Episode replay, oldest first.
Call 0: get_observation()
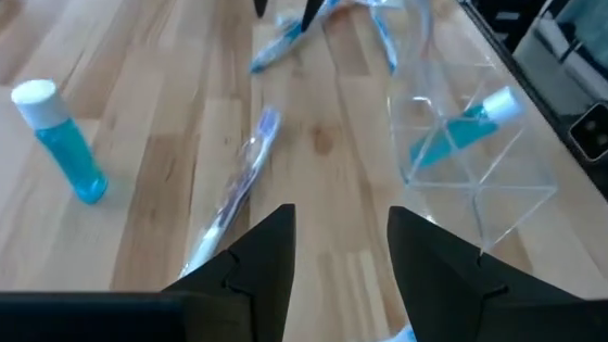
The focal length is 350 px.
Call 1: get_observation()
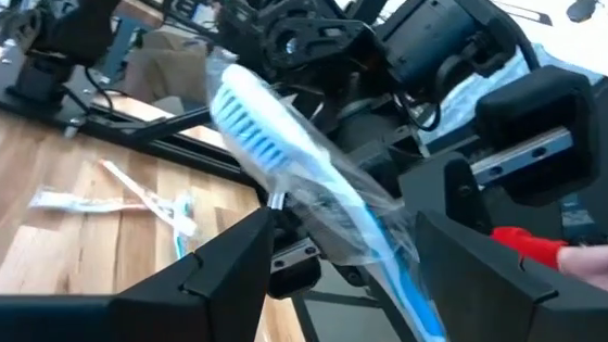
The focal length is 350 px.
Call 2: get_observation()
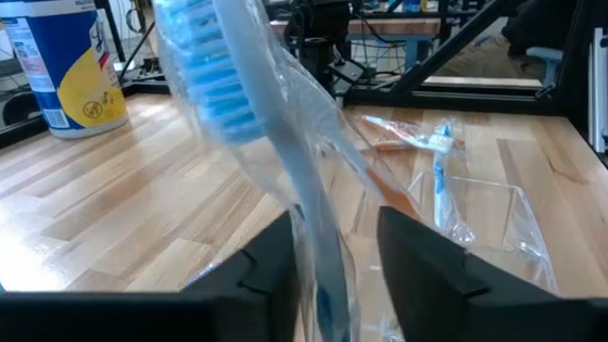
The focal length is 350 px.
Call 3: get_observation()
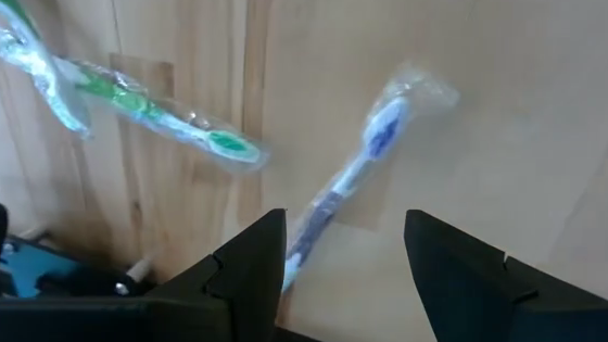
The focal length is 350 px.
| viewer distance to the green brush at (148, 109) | 22.0 cm. |
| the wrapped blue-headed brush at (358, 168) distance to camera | 19.8 cm. |
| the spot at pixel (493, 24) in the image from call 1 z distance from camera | 19.2 cm. |
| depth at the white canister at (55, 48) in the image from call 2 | 45.1 cm. |
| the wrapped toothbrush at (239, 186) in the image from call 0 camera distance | 28.9 cm. |
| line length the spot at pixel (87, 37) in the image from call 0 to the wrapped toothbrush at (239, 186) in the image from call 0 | 28.0 cm. |
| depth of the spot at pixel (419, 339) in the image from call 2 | 7.7 cm. |
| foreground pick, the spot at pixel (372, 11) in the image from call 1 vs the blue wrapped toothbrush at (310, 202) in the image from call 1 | The blue wrapped toothbrush at (310, 202) in the image from call 1. |
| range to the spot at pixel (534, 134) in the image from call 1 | 15.7 cm. |
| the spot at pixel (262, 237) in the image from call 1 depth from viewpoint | 8.9 cm. |
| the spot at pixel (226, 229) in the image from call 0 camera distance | 26.4 cm. |
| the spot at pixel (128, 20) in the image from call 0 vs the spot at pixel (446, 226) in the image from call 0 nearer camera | The spot at pixel (446, 226) in the image from call 0. |
